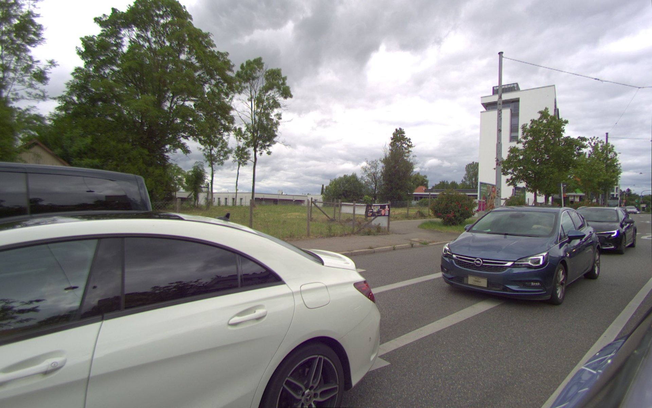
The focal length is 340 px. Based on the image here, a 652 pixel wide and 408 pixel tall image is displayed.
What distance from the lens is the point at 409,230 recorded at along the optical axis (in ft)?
53.5

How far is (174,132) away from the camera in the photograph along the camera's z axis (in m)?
25.0

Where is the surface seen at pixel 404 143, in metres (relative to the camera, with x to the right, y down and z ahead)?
(15.24, -9.90, 61.89)

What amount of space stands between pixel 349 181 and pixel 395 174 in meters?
8.91

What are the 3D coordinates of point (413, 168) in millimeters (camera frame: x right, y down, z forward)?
(15703, -5146, 57825)

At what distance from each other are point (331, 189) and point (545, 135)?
107 feet

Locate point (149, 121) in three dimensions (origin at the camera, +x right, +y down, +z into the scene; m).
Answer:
(-11.54, -5.09, 22.63)

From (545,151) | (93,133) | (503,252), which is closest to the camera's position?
(503,252)

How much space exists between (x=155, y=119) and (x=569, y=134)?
29479 millimetres

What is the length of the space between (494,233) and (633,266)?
5120mm

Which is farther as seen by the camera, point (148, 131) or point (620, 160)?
point (620, 160)

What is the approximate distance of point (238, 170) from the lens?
134 ft

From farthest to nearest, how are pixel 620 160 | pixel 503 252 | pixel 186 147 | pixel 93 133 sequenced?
pixel 620 160 > pixel 186 147 > pixel 93 133 > pixel 503 252

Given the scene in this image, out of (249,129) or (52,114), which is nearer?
(52,114)

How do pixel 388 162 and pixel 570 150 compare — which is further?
pixel 388 162

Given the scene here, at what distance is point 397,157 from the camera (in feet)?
196

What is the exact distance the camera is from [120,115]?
848 inches

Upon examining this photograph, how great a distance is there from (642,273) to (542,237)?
13.1 feet

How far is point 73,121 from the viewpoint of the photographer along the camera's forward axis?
21.4 metres

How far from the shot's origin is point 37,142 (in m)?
18.7

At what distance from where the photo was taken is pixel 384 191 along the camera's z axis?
60175mm

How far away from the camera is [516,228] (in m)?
6.97

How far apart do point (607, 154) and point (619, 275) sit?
157 feet
